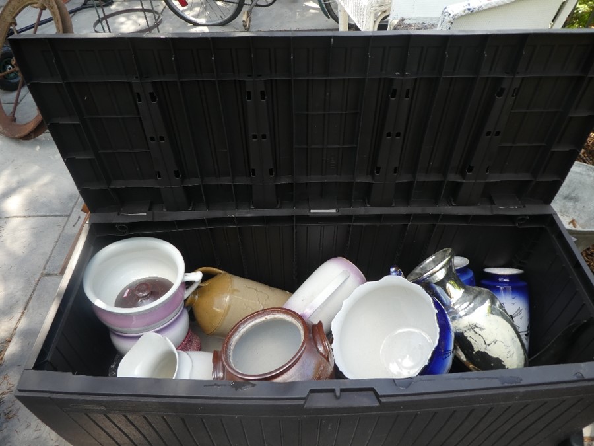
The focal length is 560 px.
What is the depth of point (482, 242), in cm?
131.0
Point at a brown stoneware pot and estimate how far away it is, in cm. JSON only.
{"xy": [274, 349], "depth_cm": 112.0}
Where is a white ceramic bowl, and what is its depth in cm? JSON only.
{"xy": [385, 330], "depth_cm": 120.8}
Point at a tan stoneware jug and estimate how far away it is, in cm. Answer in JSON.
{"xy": [230, 300], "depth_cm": 125.5}
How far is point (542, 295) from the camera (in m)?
1.254
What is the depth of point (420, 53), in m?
1.012
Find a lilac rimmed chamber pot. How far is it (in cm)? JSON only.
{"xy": [138, 283], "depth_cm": 119.8}
